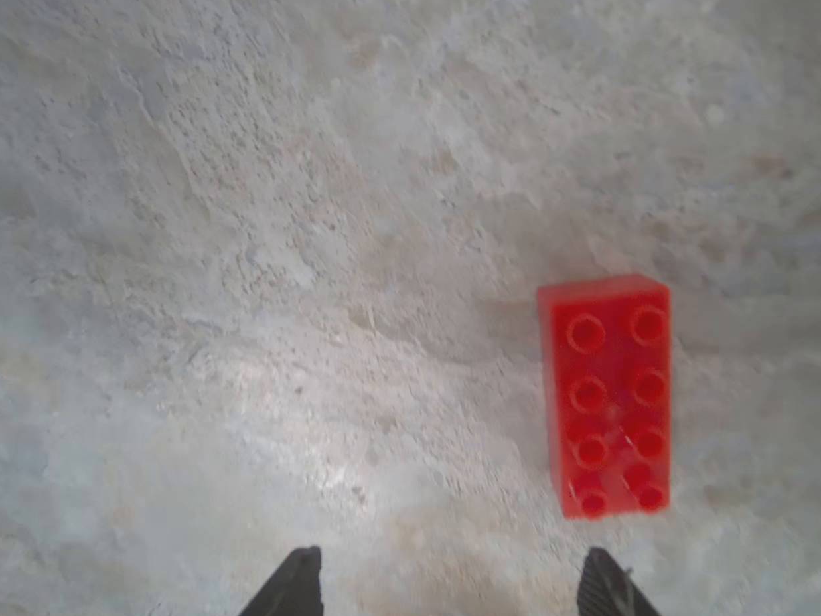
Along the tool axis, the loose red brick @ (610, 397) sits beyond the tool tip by 4 centimeters.
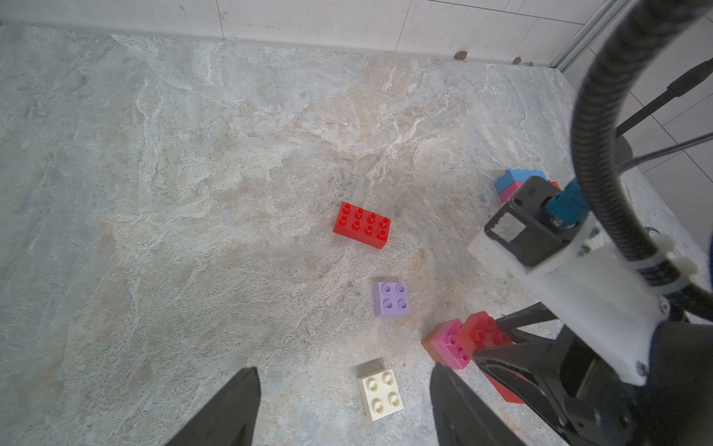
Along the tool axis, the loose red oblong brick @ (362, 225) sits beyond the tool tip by 19 centimeters.
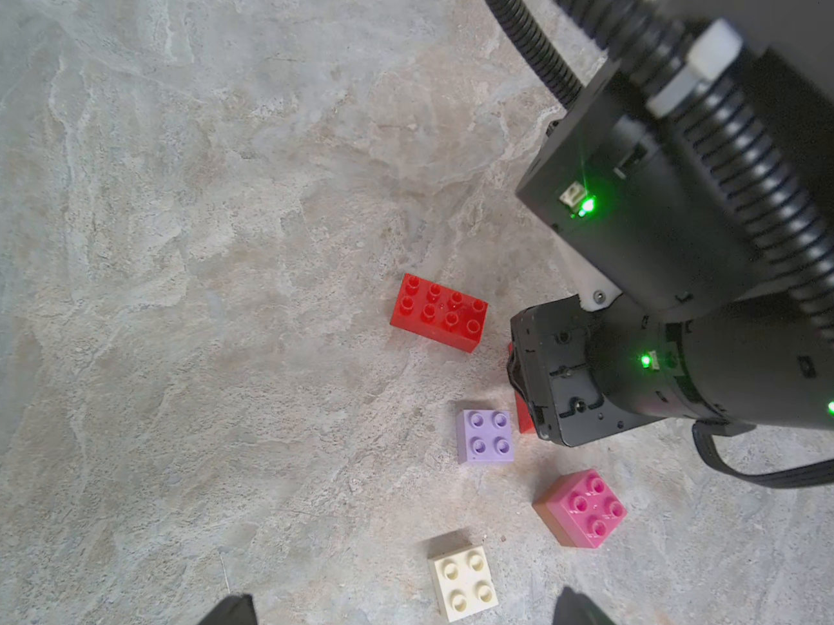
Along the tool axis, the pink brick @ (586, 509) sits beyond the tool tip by 12 centimeters.
